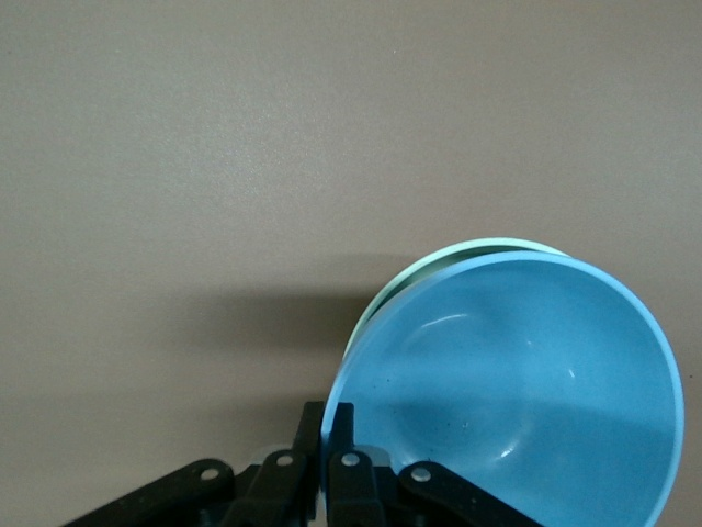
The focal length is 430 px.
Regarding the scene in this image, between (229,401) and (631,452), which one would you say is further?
(229,401)

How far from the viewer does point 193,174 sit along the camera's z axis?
0.21 meters

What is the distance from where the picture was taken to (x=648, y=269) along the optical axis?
237mm

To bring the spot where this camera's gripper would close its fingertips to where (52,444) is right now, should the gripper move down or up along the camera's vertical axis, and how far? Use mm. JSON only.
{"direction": "down", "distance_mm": 27}

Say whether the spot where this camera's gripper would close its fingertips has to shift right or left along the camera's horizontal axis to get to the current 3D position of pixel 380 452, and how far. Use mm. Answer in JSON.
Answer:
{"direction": "right", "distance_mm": 19}

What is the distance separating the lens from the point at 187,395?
0.22m

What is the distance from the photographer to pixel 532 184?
0.739 feet

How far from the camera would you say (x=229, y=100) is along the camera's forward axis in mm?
206

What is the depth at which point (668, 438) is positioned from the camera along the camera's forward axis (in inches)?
5.94

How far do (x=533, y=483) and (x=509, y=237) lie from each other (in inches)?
4.64

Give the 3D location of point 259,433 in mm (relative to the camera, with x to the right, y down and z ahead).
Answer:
(-50, 87, 224)

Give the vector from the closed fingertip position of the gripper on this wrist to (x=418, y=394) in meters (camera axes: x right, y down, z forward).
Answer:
(0.040, -0.004, 0.030)

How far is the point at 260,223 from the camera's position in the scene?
0.700 ft

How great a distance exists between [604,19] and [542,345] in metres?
0.17

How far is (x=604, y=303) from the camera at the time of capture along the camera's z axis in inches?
6.18

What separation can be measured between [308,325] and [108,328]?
0.328 feet

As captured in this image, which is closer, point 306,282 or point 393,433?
point 393,433

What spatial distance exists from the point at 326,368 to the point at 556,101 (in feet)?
0.61

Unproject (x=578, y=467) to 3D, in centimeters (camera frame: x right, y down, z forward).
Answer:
(9.3, 8.2, 17.4)

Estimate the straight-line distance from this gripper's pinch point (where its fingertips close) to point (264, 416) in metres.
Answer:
0.07

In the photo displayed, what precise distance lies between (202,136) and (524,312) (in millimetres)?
172

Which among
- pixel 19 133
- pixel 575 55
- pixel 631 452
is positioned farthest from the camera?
pixel 575 55

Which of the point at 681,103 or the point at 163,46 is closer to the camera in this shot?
the point at 163,46

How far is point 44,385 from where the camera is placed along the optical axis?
21.1 centimetres

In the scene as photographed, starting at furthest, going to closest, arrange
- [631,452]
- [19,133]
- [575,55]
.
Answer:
[575,55] > [19,133] > [631,452]

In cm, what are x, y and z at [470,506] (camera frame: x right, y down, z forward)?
(2.7, 5.5, 9.7)
